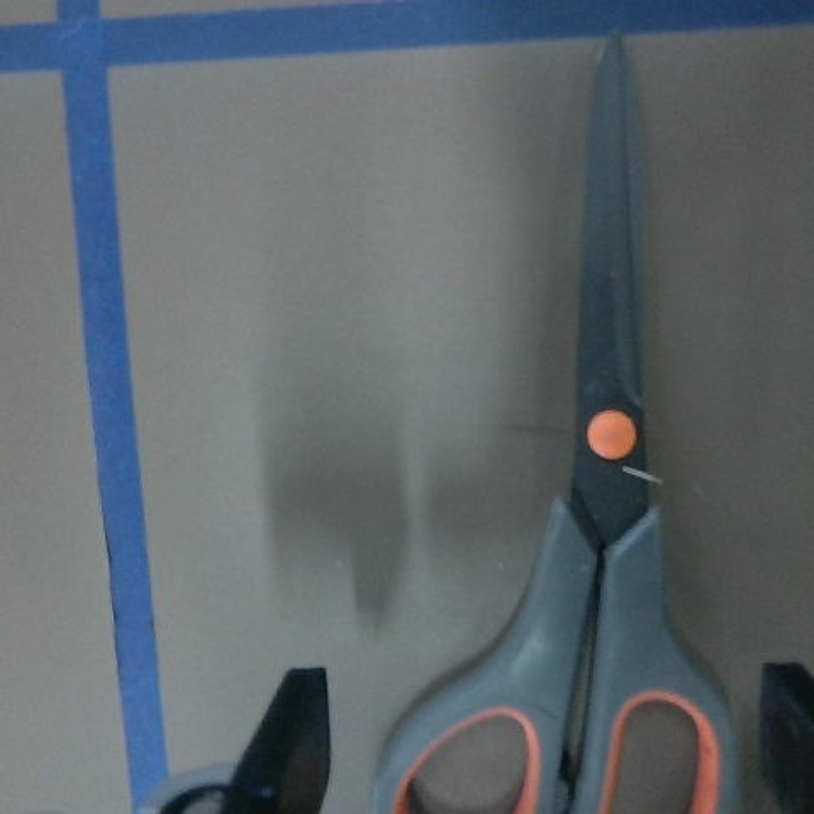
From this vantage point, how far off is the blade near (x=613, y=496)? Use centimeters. Around 17 centimeters.
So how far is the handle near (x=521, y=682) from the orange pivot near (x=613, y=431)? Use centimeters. It's about 6 centimeters.
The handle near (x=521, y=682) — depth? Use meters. Looks like 0.17 meters.
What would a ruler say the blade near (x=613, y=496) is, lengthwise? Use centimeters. Looks like 11 centimeters.
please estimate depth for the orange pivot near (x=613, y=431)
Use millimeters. About 166 millimeters from the camera.
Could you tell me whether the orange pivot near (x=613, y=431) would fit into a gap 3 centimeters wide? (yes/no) yes
